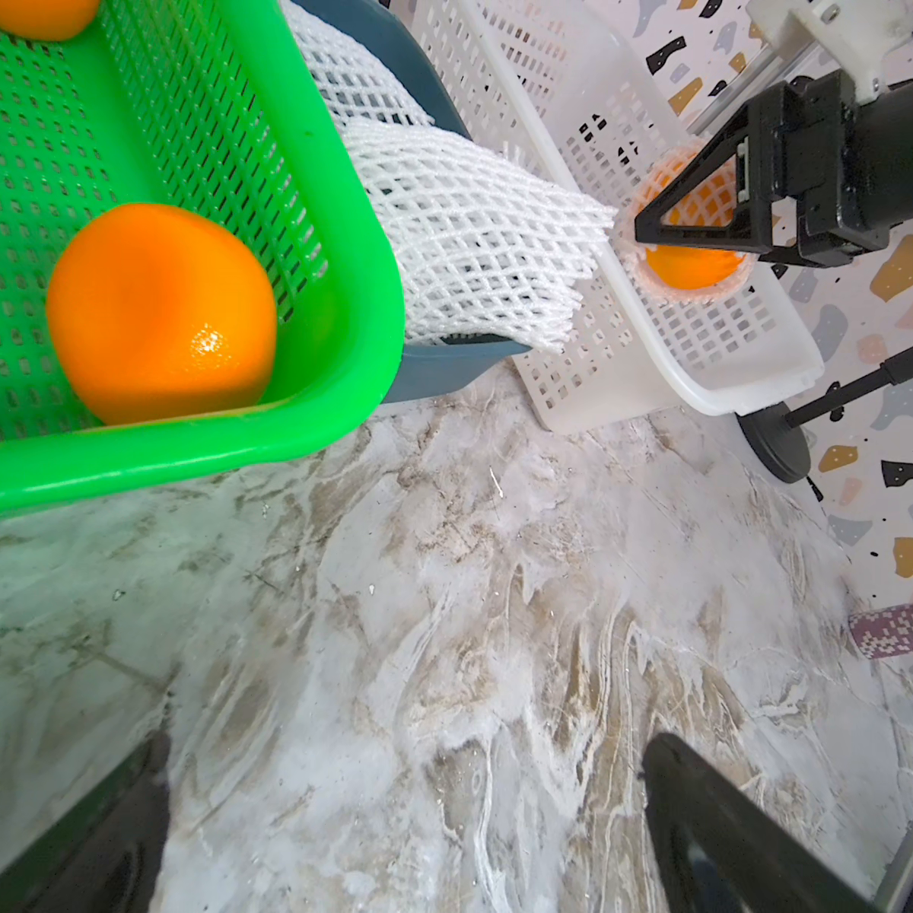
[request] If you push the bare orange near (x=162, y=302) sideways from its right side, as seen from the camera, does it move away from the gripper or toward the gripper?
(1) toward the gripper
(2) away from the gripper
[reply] (2) away from the gripper
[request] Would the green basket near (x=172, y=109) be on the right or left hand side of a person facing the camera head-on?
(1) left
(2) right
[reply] (2) right
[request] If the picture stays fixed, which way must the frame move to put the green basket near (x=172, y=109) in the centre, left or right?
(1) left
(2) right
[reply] (1) left
